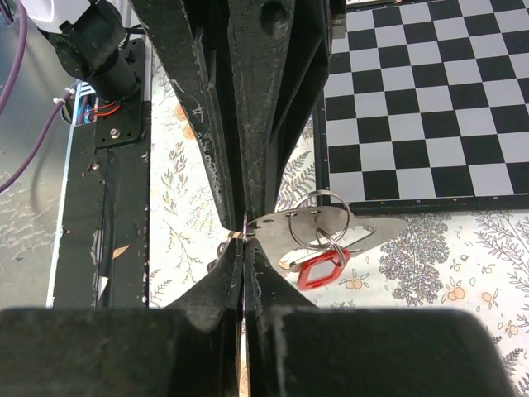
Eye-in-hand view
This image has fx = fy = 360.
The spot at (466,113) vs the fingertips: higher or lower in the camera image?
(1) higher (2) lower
(1) higher
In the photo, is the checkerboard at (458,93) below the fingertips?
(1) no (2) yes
(1) no
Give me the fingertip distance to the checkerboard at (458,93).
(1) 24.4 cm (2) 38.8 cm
(2) 38.8 cm
